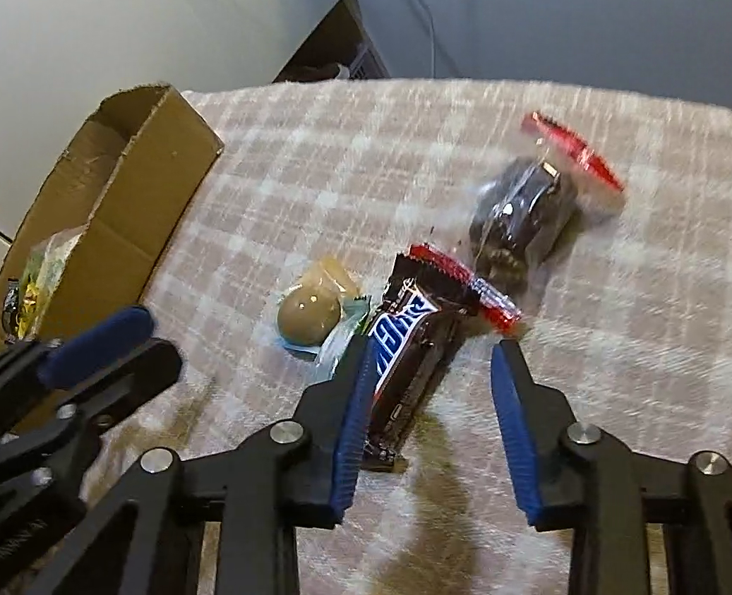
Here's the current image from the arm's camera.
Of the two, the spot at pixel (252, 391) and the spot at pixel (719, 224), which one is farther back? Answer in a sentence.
When the spot at pixel (252, 391) and the spot at pixel (719, 224) are compared by camera distance, the farther is the spot at pixel (252, 391).
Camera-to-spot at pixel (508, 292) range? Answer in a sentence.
Relative to the camera, the spot at pixel (508, 292) sits at a depth of 6.1in.
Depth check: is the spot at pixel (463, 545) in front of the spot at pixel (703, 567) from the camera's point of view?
no
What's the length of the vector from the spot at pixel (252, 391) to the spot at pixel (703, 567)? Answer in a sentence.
The straight-line distance between the spot at pixel (252, 391) and the spot at pixel (703, 567) is 7.3in.
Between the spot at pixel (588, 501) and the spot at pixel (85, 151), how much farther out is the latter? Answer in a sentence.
Relative to the spot at pixel (588, 501), the spot at pixel (85, 151) is further back by 10.8in.
